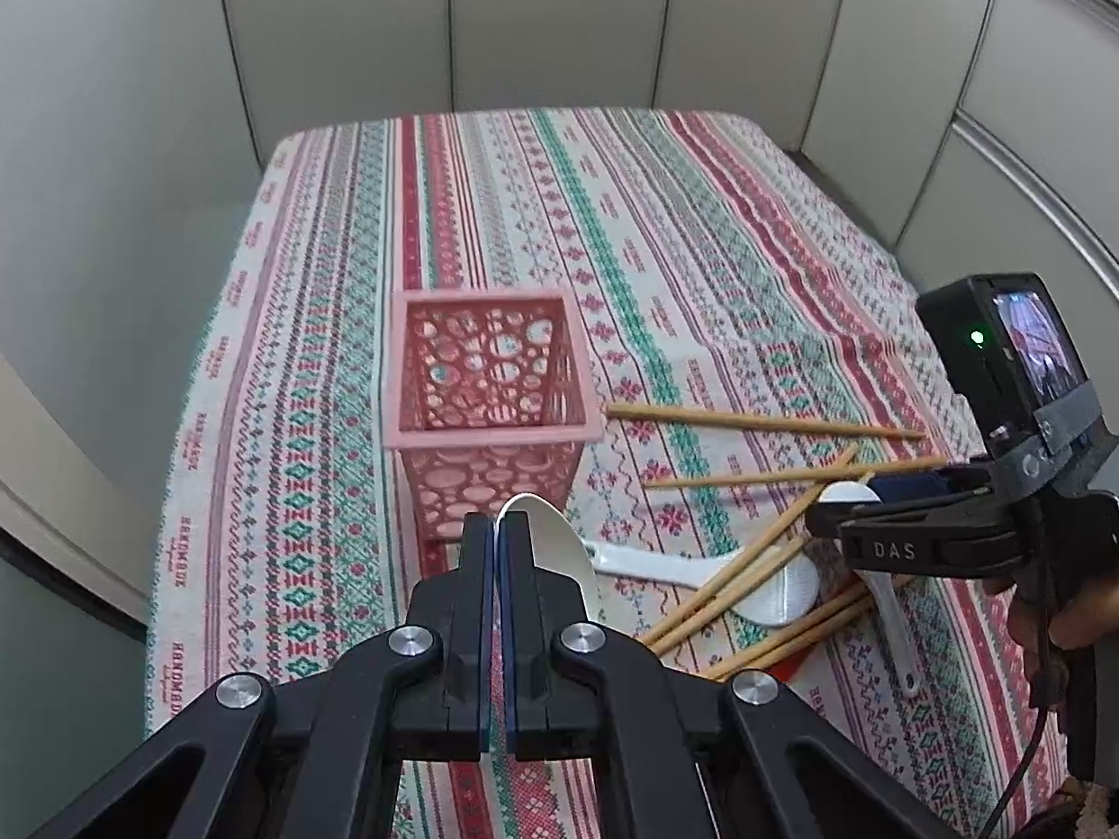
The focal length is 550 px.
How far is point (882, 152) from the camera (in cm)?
82.4
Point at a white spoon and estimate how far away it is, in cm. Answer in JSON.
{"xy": [781, 608], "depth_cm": 24.4}
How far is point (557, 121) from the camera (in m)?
0.58
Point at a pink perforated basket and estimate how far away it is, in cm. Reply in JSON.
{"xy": [491, 404], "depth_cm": 28.8}
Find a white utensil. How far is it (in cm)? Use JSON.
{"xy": [886, 612], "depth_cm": 22.6}
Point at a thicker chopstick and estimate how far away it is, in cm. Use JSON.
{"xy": [746, 420], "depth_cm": 31.5}
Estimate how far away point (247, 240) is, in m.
0.43
